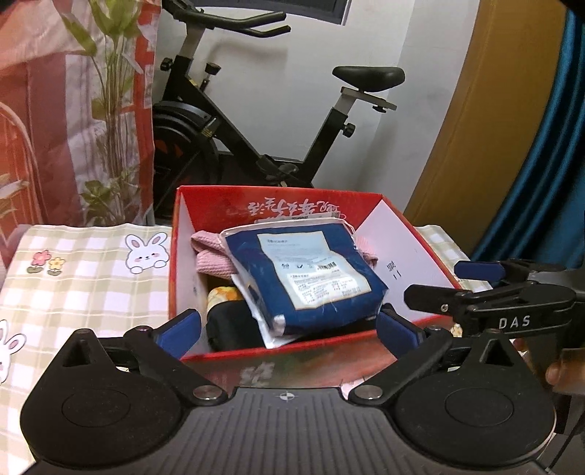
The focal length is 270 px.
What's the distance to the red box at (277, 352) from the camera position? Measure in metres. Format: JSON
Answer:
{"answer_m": 0.181}
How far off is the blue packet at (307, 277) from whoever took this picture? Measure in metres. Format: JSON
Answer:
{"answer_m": 0.285}
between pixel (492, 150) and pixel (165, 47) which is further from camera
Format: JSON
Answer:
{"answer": "pixel (165, 47)"}
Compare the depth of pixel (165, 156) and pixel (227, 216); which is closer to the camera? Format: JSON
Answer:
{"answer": "pixel (227, 216)"}
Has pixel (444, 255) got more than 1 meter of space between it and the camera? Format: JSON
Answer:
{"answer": false}
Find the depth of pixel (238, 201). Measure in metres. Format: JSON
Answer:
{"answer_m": 0.348}
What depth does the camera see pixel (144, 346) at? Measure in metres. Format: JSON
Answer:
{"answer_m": 0.082}
